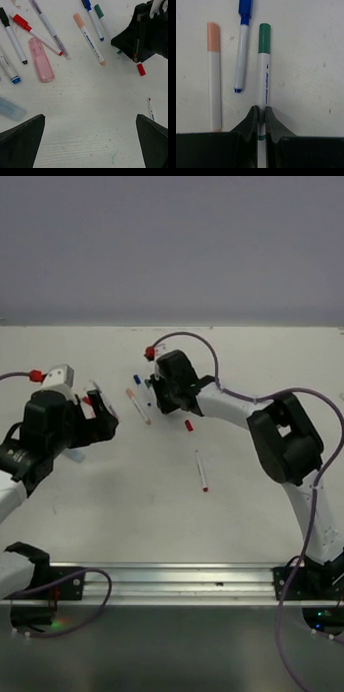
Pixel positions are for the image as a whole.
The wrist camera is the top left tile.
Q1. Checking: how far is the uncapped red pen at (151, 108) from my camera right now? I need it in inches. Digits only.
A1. 15.2

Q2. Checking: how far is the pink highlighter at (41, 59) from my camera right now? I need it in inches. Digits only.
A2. 11.3

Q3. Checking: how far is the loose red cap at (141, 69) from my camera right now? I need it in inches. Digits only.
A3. 15.1

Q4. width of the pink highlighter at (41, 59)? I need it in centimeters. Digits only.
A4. 2.6

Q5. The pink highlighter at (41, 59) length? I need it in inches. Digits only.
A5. 3.4

